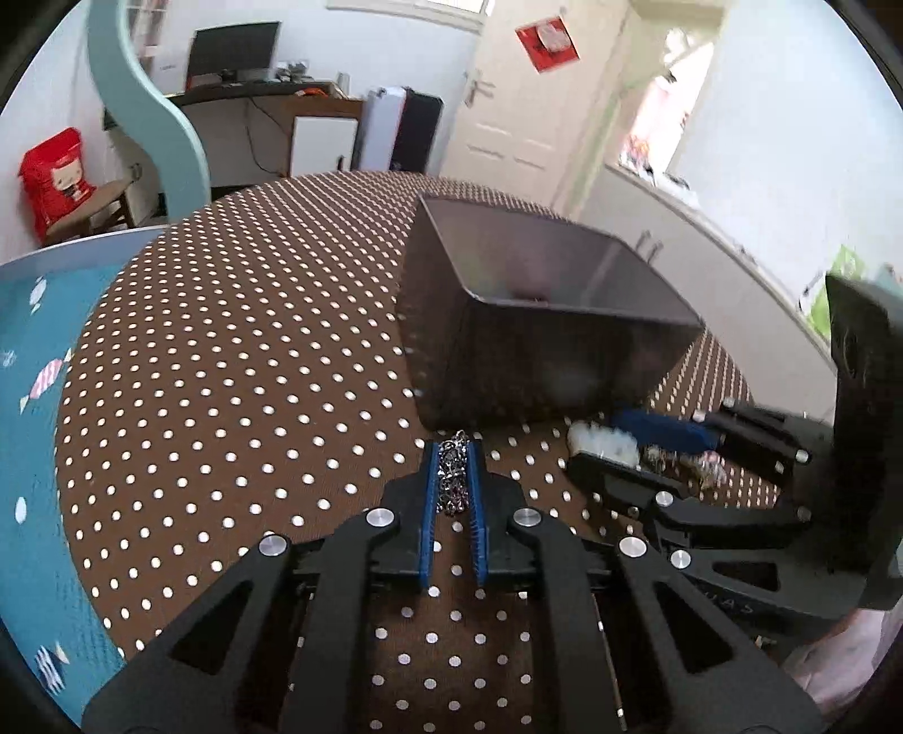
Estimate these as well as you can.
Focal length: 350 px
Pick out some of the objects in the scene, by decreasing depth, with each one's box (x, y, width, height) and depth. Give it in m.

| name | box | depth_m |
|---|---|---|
| white door | [442, 0, 186, 206] | 1.751 |
| white cabinet | [290, 117, 68, 59] | 1.172 |
| dark brown plastic box | [396, 197, 307, 233] | 0.107 |

